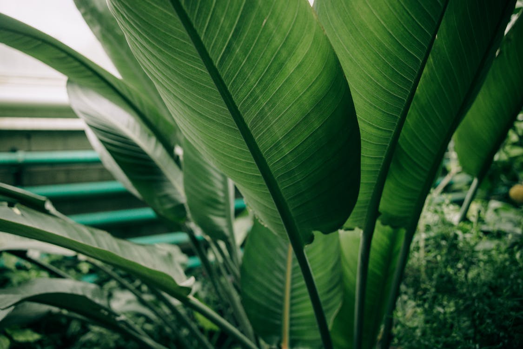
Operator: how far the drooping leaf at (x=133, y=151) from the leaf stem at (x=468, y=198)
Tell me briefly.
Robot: Roughly 0.924 m in a straight line.
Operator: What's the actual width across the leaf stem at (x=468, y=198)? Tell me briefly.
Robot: About 0.021 m, judging by the image.
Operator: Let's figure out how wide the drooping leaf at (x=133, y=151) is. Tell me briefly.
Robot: 0.144 m, roughly.
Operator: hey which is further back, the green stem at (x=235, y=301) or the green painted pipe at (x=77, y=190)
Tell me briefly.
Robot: The green painted pipe, by depth.
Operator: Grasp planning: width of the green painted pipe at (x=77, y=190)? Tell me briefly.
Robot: Best guess: 0.051 m.
